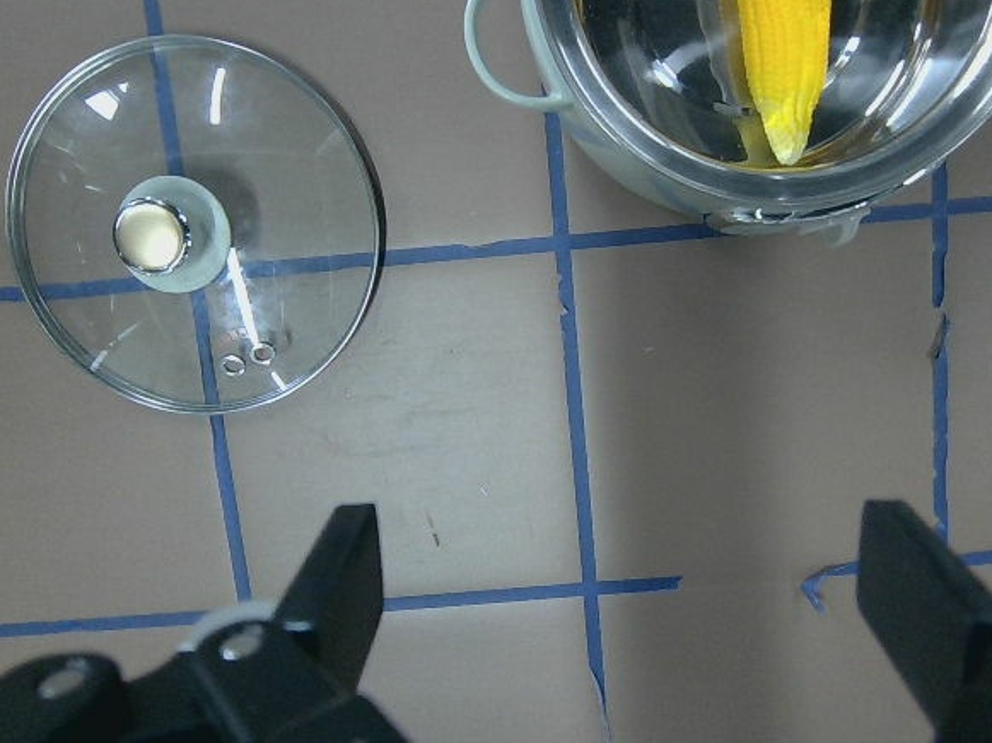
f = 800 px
(1) What move in the plane normal to the approach direction makes the tool tip face the lid near (195,229) head-on?
A. right: 0.231 meters and down: 0.033 meters
B. left: 0.231 meters and down: 0.033 meters
C. left: 0.231 meters and up: 0.033 meters
D. right: 0.231 meters and up: 0.033 meters
Solution: C
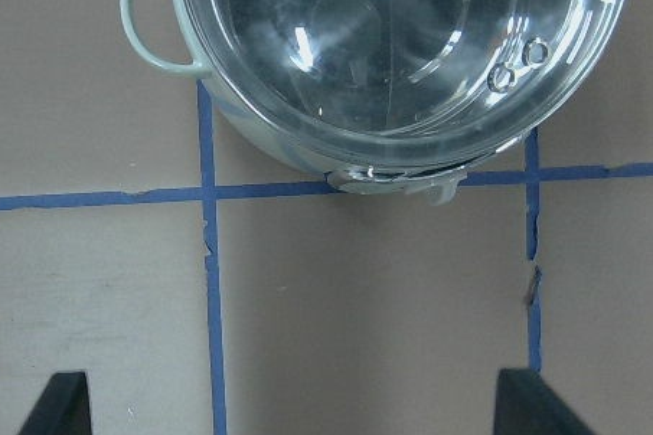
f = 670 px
(2) What move in the plane normal to the approach direction makes the tool tip face the lid near (392,78) head-on?
A. right: 0.078 meters and down: 0.075 meters
B. right: 0.078 meters and up: 0.075 meters
C. left: 0.078 meters and up: 0.075 meters
D. left: 0.078 meters and down: 0.075 meters
Solution: B
